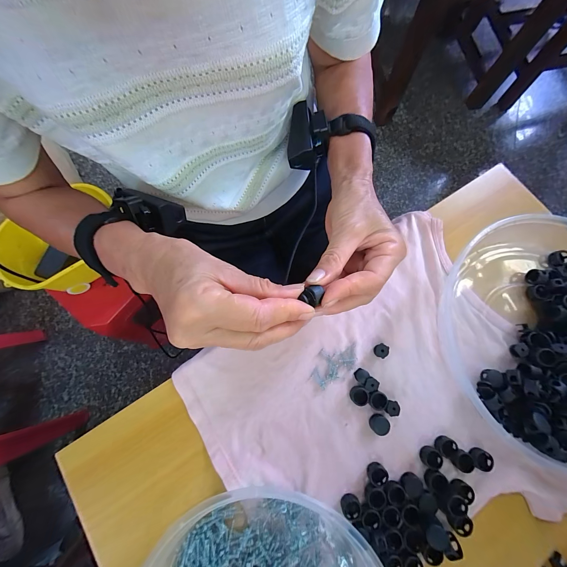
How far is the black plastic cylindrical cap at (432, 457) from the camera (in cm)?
23.6
